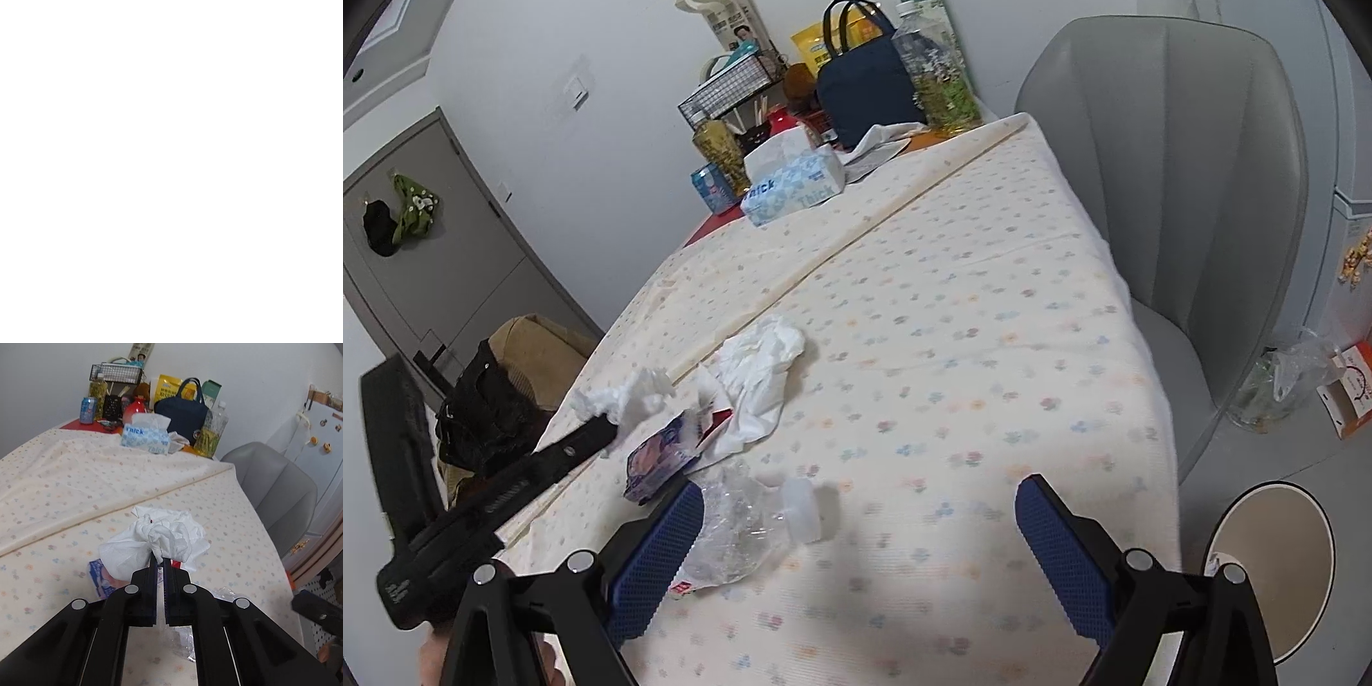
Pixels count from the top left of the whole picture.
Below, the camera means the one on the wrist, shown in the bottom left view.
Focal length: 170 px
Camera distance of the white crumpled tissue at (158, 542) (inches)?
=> 4.7
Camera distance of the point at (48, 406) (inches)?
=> 27.5
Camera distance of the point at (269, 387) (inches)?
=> 29.8
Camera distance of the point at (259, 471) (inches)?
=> 26.3
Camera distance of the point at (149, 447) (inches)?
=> 17.6
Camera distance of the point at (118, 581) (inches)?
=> 6.0
